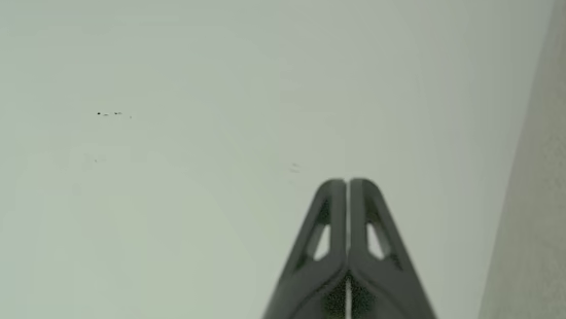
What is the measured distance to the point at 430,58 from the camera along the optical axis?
0.602 metres

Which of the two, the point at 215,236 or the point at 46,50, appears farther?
the point at 215,236

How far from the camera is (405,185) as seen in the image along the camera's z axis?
0.718 metres

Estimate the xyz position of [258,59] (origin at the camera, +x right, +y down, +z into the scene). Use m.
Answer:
(-0.029, -0.126, 0.636)

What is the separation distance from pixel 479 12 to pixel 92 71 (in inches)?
19.25

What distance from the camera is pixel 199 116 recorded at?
0.697m

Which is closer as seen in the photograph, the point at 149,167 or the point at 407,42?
the point at 407,42

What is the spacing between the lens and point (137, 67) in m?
0.666

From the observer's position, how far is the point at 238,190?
0.762 meters

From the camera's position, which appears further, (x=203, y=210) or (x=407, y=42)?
(x=203, y=210)

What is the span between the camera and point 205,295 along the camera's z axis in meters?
0.900

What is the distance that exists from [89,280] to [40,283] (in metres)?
0.090

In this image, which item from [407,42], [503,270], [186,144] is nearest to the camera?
[503,270]

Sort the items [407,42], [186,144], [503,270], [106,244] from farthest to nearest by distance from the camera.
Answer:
[106,244] > [186,144] > [407,42] > [503,270]

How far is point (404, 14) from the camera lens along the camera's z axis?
0.576 metres

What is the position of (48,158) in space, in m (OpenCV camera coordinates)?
(-0.336, -0.001, 0.766)

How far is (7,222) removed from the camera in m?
0.844

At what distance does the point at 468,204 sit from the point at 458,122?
0.145 m

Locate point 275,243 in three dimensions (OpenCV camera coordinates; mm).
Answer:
(-11, 134, 814)

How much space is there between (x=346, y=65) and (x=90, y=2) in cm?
31.5

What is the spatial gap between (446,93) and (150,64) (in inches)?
14.91

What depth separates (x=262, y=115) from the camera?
2.239 ft

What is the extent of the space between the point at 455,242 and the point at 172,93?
18.85 inches
